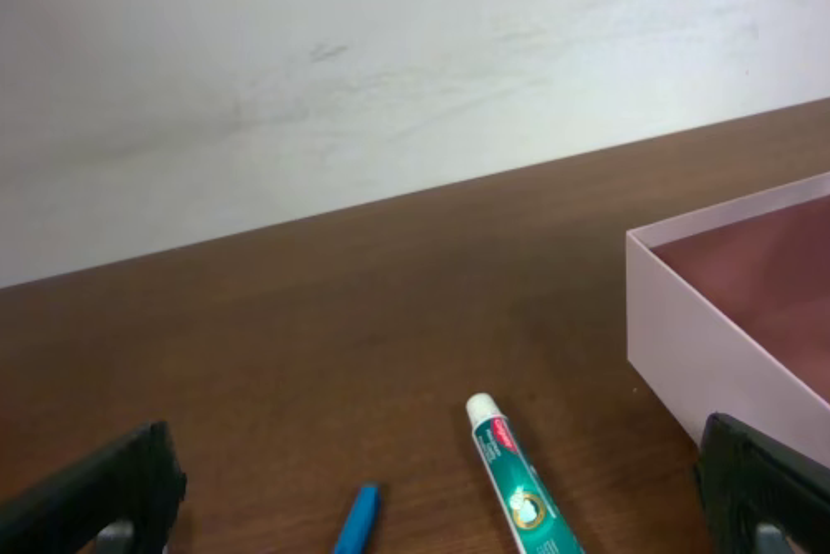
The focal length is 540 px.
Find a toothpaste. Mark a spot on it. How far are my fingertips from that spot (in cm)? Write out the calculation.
Where the fingertips would meet: at (437, 447), depth ≈ 9.5 cm
Toothpaste: at (534, 515), depth ≈ 23.9 cm
Forward = object depth − fingertip depth = 23.9 − 9.5 = 14.4 cm
Right of the fingertips ≈ 4.2 cm
Down from the fingertips ≈ 8.1 cm
Total distance = √(forward² + right² + down²) = √(14.4² + 4.2² + 8.1²) = 17.0 cm
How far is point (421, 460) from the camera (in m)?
0.300
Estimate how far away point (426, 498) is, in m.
0.279
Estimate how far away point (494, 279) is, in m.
0.438
